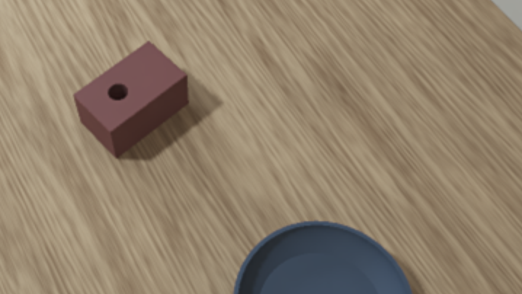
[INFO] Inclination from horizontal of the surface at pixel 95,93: 0°
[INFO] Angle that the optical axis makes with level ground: 60°
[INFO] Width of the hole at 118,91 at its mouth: 1.4 centimeters
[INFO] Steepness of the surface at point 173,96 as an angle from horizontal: 90°
